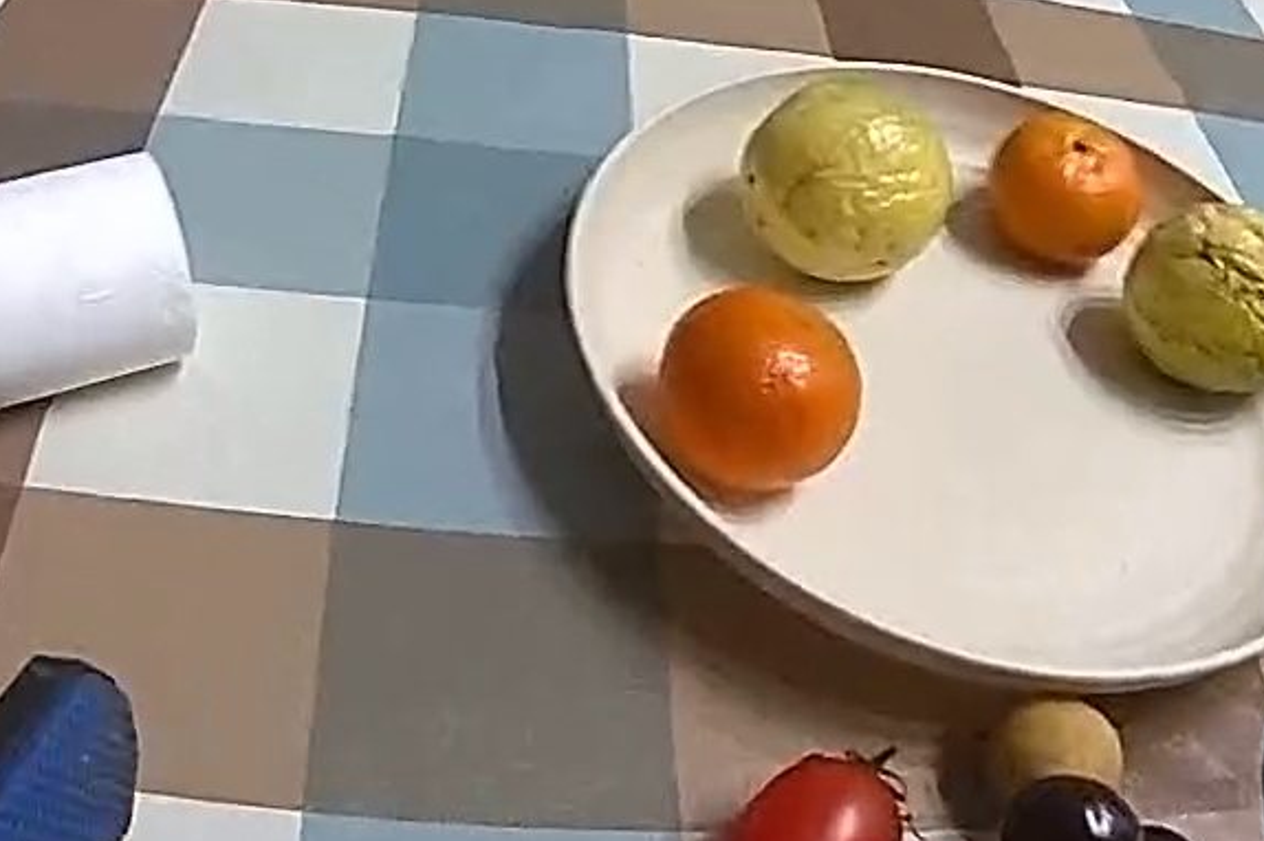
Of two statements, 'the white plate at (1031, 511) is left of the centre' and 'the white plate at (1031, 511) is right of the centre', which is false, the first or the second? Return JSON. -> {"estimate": "the first"}
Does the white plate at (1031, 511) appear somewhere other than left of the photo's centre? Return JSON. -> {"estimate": "yes"}
